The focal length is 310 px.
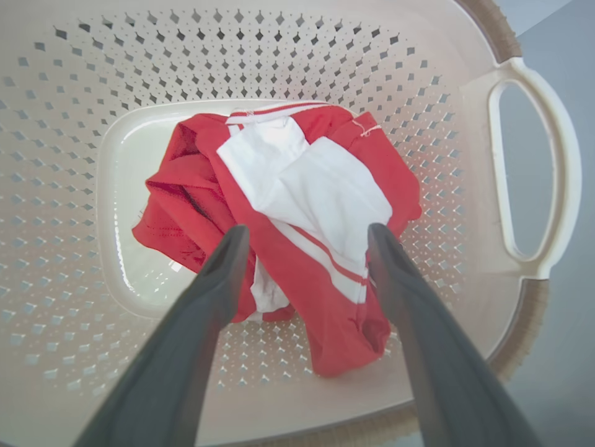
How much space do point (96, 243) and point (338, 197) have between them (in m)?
0.201

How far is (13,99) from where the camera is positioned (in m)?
0.173

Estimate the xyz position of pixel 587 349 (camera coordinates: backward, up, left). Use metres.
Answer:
(-0.331, -0.149, -0.341)

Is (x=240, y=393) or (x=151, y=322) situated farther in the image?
(x=151, y=322)

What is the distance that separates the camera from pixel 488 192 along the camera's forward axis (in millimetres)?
188

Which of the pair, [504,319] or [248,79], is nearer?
[504,319]

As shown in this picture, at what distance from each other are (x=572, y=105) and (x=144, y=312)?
518 millimetres

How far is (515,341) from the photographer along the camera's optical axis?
0.505ft

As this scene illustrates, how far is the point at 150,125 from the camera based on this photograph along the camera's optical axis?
0.926 ft

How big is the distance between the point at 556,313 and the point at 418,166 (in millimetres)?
261

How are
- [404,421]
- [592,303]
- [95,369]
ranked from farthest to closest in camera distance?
[592,303] > [95,369] > [404,421]

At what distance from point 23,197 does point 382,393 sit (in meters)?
0.238

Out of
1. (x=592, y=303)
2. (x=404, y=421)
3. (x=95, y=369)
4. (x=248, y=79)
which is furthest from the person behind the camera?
(x=592, y=303)

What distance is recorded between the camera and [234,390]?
0.181 m

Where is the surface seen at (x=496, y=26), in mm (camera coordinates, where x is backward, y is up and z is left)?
(-158, 111, -112)

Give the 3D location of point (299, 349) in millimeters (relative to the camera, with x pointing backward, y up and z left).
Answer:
(-222, -91, -2)

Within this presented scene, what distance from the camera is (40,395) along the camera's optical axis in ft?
0.504

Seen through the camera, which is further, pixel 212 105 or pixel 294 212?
pixel 212 105

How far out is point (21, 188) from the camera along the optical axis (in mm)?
186

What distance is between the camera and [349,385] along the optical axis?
175 mm

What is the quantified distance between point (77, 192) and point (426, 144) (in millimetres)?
270

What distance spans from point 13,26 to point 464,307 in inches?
11.81

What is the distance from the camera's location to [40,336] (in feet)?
0.589
